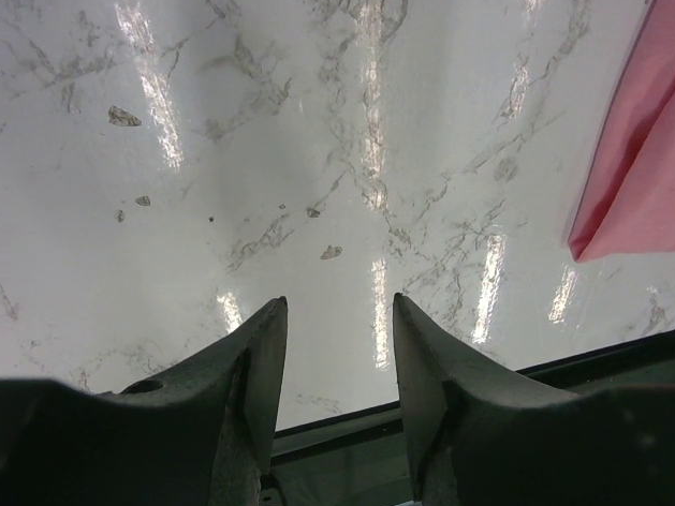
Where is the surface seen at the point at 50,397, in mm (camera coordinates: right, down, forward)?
(-25, 12, 36)

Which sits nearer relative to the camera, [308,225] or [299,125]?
[299,125]

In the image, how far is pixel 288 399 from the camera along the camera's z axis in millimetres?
267

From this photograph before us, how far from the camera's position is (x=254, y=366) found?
96 mm

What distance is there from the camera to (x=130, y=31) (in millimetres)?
137

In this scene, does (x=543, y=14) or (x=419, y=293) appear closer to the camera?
(x=543, y=14)

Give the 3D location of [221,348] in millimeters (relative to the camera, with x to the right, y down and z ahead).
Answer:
(-27, 22, 98)

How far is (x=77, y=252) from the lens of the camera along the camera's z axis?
0.177 meters

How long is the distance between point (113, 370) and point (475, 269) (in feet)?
0.666

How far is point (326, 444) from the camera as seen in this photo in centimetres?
30.8

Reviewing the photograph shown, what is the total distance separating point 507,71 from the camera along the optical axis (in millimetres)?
173

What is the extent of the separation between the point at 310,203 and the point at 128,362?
129 mm

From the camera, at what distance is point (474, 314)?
0.259m

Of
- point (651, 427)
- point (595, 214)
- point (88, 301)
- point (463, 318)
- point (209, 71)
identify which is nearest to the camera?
point (651, 427)

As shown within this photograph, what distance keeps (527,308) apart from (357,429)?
0.148 metres

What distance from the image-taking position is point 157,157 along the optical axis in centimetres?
16.2

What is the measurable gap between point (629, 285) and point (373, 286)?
0.607ft

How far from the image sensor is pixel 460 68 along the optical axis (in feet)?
0.551

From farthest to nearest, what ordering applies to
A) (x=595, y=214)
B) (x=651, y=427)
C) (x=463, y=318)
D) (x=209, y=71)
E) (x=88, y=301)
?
1. (x=463, y=318)
2. (x=595, y=214)
3. (x=88, y=301)
4. (x=209, y=71)
5. (x=651, y=427)

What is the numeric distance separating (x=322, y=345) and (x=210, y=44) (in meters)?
0.165

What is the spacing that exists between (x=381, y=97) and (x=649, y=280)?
24.0 cm

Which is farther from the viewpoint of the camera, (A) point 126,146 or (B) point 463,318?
(B) point 463,318

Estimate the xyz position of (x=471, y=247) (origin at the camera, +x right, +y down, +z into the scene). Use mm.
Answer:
(72, -3, 225)
